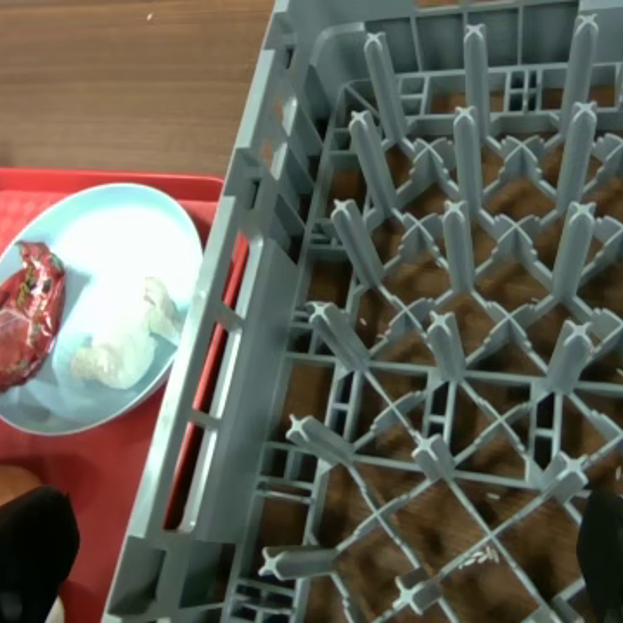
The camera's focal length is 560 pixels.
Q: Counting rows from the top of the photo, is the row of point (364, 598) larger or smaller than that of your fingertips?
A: larger
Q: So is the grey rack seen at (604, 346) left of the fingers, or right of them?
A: right
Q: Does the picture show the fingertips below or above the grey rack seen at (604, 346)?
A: below
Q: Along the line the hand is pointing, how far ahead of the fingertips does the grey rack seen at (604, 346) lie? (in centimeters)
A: 17.0
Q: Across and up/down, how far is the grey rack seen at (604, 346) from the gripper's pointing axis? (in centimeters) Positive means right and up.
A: (13.7, -5.8)
